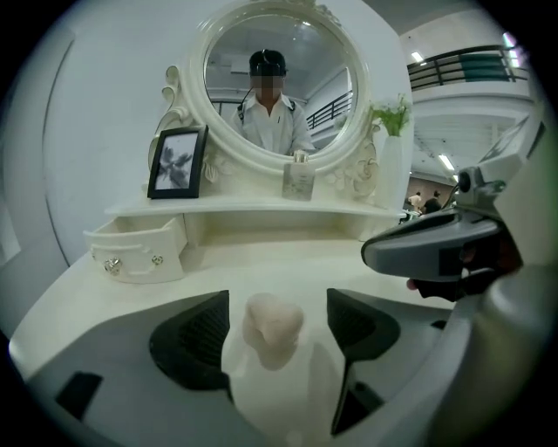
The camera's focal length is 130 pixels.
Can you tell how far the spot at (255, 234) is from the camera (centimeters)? Roughly 30.6 centimeters.
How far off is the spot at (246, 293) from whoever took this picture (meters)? 0.152 meters from the camera.
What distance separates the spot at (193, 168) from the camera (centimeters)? About 21.0 centimeters.
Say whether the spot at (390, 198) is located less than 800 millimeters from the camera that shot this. yes
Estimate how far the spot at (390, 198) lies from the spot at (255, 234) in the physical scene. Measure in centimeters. About 40.5 centimeters, straight-line.
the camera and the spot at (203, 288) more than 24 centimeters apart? no
